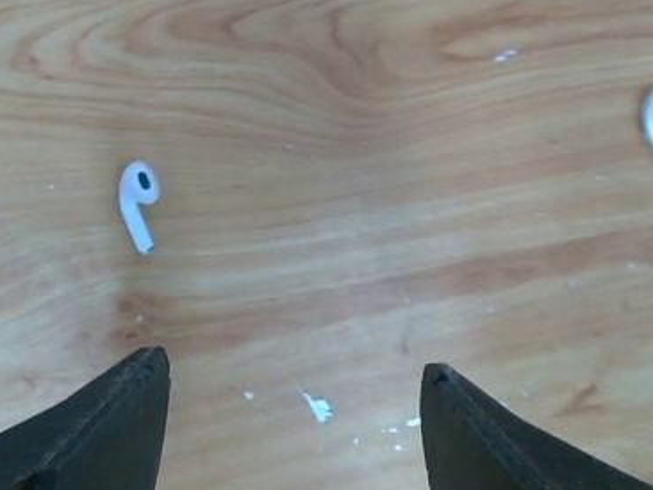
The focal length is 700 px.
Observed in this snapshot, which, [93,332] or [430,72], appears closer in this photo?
[93,332]

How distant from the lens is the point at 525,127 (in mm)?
292

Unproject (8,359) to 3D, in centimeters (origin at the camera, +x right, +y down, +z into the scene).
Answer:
(-11.5, 4.1, 24.3)

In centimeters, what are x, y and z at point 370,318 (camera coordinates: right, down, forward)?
(1.7, 2.9, 27.7)

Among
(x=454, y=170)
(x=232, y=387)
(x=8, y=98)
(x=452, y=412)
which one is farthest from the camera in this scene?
(x=454, y=170)

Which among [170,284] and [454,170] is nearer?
[170,284]

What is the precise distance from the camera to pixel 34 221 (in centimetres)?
24.5

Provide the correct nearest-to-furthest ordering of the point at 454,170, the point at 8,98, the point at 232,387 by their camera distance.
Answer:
the point at 8,98
the point at 232,387
the point at 454,170

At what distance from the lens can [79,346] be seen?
24.9cm

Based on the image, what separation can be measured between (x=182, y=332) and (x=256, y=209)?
5.4 cm

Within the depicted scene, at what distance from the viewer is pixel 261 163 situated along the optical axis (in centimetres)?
26.5

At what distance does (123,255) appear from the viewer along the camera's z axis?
0.253m

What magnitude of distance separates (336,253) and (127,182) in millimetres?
83

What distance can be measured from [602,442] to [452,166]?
139 millimetres

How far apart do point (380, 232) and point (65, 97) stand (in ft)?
0.419

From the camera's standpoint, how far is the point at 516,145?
0.957 ft

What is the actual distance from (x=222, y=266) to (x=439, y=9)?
132mm

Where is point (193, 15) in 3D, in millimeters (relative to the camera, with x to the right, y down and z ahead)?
(-49, -84, 258)

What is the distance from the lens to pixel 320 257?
272 mm

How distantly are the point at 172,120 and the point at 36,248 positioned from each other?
0.068m

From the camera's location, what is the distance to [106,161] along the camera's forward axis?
0.251 meters

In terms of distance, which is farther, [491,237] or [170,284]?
[491,237]

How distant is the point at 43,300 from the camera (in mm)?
246
